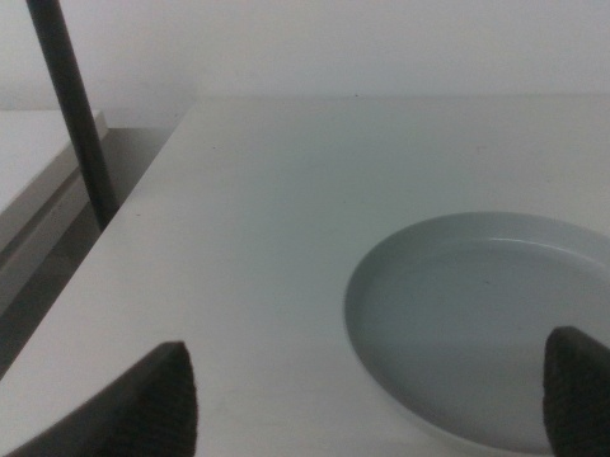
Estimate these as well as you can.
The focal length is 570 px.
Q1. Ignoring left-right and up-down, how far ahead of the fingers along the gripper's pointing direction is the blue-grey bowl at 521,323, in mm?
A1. 179mm along the approach axis.

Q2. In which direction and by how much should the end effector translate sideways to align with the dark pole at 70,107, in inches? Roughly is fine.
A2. About 8in left, I think.

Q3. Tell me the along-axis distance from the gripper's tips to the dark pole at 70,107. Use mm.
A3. About 307mm, forward only.

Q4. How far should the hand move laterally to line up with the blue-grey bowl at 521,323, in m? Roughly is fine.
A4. It comes to 0.09m right.

